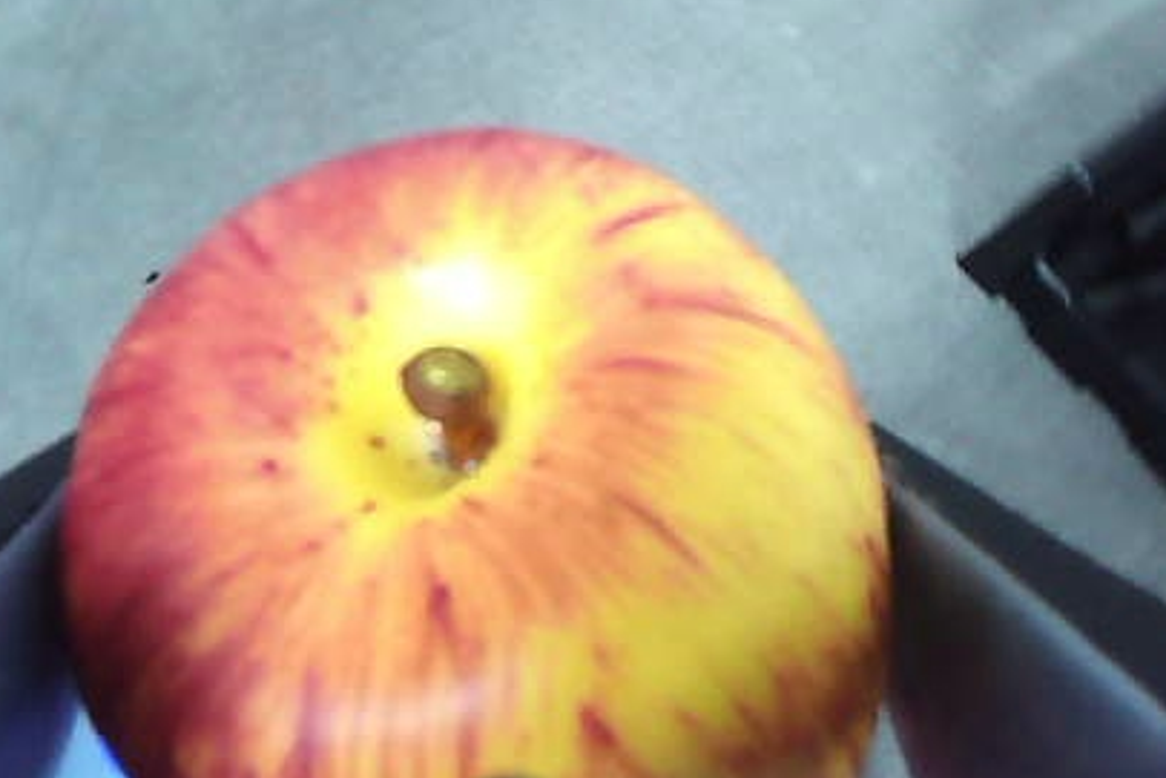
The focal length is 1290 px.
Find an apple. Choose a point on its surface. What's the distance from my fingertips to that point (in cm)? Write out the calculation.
Where the fingertips would meet: pixel (490, 452), depth ~ 13.4 cm
Apple: pixel (478, 506), depth ~ 8.9 cm
Ahead = object depth - fingertip depth = 8.9 - 13.4 = -4.5 cm
Right of the fingertips ~ -0.1 cm
Down from the fingertips ~ -0.5 cm
Straight-line distance = sqrt(ahead**2 + right**2 + down**2) = sqrt((-4.5)**2 + (-0.1)**2 + (-0.5)**2) = 4.5 cm
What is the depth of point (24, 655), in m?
0.10
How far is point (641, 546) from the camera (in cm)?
8.7
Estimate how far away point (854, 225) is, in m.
0.40
